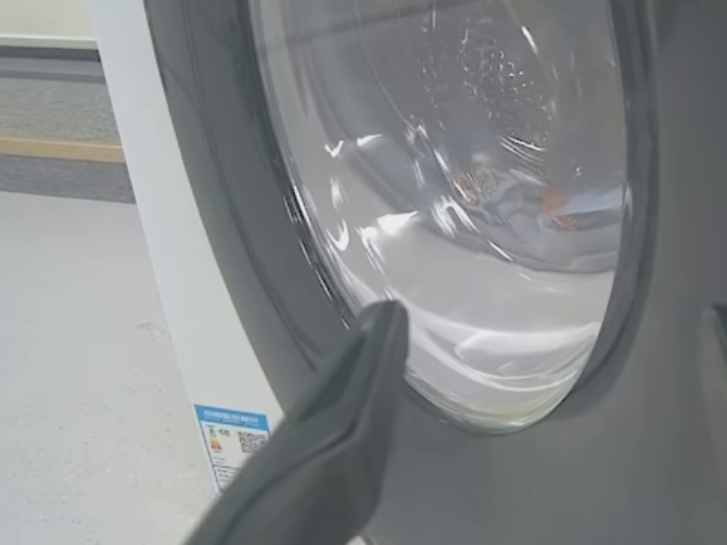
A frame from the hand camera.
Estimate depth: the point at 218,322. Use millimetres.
It's 639 millimetres away.
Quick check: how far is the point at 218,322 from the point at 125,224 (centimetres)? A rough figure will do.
It's about 87 centimetres.
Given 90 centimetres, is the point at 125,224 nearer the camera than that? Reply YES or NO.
NO
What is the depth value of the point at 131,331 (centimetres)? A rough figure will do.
About 114 centimetres from the camera.
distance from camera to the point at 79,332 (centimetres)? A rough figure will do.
Around 115 centimetres.
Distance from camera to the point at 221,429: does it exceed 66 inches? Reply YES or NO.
NO
